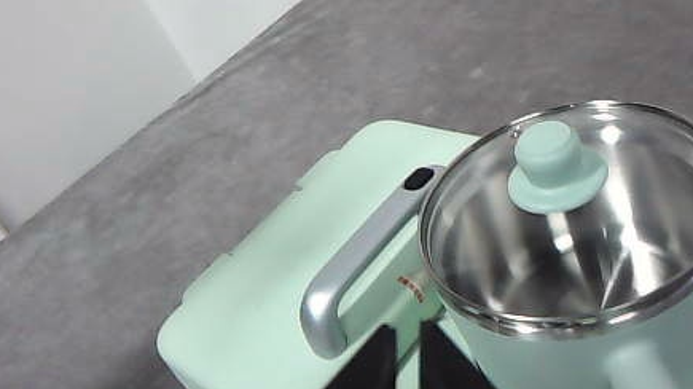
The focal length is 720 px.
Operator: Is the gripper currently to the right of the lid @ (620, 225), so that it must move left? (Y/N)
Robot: N.
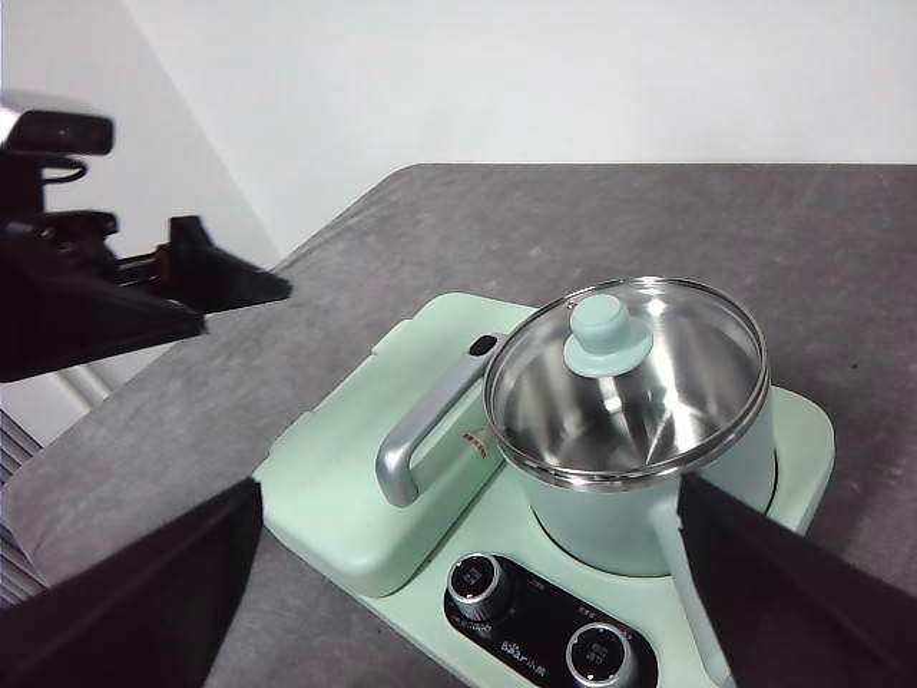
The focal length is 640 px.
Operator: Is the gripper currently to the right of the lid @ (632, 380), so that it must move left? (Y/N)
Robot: N.
